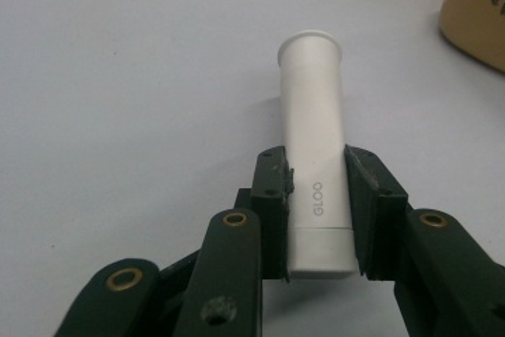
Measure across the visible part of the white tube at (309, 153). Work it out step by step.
Real size ≈ 1.6 cm
Edges: (286, 154), (342, 152)
Apparent size = √((342 - 286)² + (154 - 152)²) = 56 px
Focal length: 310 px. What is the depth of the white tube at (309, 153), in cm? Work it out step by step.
Distance from the camera = focal length × real size / apparent size = 310 × 1.6 / 56 = 8.9 cm
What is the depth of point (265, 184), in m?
0.075
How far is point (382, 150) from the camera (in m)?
0.134
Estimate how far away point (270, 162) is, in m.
0.086
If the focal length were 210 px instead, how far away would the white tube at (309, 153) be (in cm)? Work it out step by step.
Distance from the camera = focal length × real size / apparent size = 210 × 1.6 / 56 = 6.0 cm
